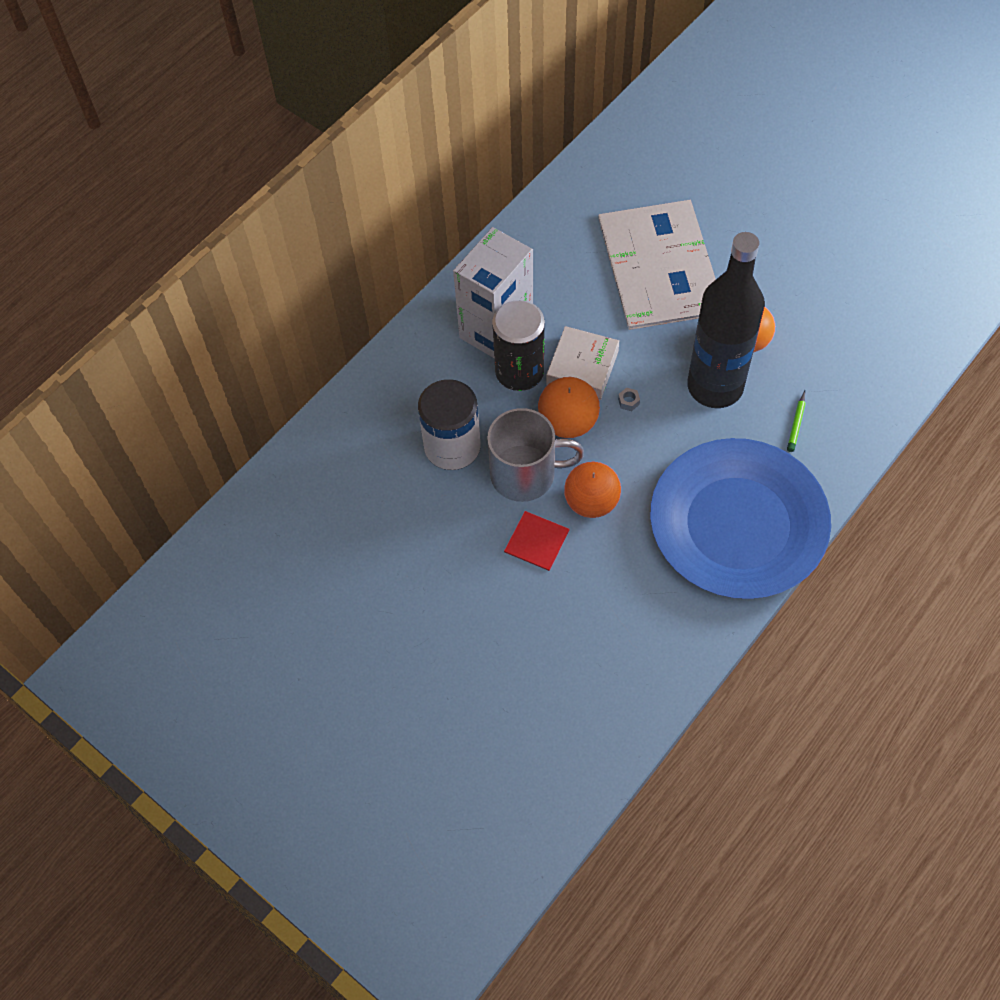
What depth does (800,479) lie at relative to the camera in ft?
5.627

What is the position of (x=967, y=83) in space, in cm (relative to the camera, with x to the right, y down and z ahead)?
(70.5, -62.8, 203.7)

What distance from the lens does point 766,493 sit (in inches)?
67.79

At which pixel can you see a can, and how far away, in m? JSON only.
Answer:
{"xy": [449, 424], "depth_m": 1.659}

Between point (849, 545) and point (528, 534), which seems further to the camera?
point (849, 545)

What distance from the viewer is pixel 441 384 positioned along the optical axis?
1.686 m

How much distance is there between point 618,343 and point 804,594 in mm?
889

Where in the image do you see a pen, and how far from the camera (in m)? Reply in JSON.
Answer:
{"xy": [796, 424], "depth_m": 1.761}

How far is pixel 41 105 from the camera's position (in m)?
3.112

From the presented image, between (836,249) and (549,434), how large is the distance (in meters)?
0.535

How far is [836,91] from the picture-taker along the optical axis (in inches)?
80.20

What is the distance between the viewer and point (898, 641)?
2452mm

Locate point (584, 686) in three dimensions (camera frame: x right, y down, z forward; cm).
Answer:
(10.1, 22.3, 161.4)

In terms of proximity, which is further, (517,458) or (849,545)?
(849,545)

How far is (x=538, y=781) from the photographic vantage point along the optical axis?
1562mm

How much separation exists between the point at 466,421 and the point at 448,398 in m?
0.039

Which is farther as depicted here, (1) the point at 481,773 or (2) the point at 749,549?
(2) the point at 749,549

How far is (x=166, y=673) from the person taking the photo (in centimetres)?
163.6

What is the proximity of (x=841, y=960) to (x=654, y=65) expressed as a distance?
145.8cm
